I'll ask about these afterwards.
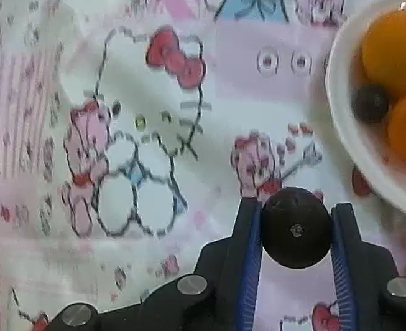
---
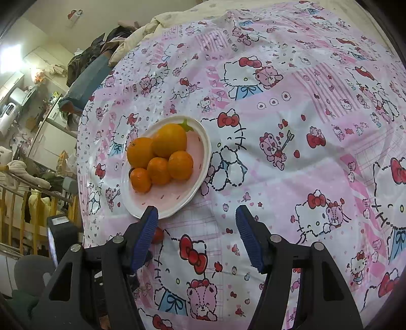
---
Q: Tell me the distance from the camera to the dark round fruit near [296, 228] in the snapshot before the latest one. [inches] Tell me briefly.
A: Roughly 4.3 in from the viewpoint.
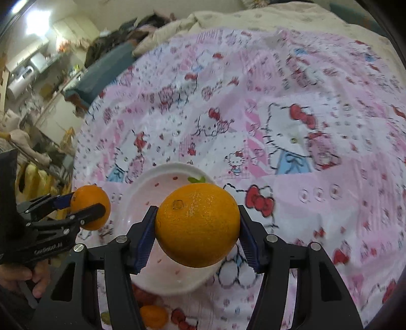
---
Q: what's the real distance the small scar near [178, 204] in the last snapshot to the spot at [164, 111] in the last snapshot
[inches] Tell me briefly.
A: Around 11.8 in, point to point.
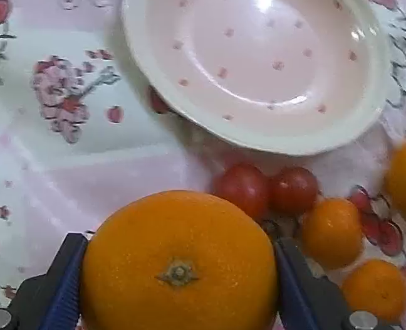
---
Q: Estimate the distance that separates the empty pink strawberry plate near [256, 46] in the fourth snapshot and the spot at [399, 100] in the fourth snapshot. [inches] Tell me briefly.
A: About 4.8 in.
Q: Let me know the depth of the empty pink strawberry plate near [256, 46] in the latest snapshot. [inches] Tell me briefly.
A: Approximately 10.8 in.
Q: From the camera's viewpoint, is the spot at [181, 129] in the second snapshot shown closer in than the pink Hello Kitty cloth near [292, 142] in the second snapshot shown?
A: no
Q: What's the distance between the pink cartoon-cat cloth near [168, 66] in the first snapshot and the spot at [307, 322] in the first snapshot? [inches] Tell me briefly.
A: Roughly 6.7 in.
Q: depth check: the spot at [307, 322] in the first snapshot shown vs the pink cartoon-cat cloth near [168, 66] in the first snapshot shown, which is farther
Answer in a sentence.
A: I think the pink cartoon-cat cloth near [168, 66] in the first snapshot shown.
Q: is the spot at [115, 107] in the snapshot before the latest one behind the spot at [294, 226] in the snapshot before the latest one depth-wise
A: yes
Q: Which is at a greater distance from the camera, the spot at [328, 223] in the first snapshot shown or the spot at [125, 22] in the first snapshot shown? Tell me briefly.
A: The spot at [125, 22] in the first snapshot shown.
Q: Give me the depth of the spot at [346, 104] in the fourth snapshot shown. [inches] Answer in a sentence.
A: The depth is 10.1 in.
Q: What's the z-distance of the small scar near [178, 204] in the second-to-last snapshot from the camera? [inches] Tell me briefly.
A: Around 3.9 in.
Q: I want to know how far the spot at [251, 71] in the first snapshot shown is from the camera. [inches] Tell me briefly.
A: Roughly 9.3 in.
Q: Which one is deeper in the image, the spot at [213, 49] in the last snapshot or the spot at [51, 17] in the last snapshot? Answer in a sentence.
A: The farther one is the spot at [213, 49] in the last snapshot.
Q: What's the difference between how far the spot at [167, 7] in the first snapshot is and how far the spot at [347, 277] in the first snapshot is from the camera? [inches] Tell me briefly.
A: Estimated 6.6 in.
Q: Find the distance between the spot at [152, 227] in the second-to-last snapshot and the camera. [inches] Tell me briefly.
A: Close to 3.8 in.
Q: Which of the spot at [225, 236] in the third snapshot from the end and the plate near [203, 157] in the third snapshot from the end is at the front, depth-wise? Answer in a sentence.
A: The spot at [225, 236] in the third snapshot from the end is the nearer one.
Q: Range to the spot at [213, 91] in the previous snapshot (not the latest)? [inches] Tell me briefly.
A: 12.0 in, roughly.
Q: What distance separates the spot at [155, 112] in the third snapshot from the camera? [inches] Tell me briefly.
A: Maybe 13.9 in.
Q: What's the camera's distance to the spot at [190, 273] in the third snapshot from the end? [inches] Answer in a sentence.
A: I'd estimate 7.0 in.
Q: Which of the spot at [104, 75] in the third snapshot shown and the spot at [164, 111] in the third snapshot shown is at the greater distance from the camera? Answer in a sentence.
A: The spot at [104, 75] in the third snapshot shown is farther.
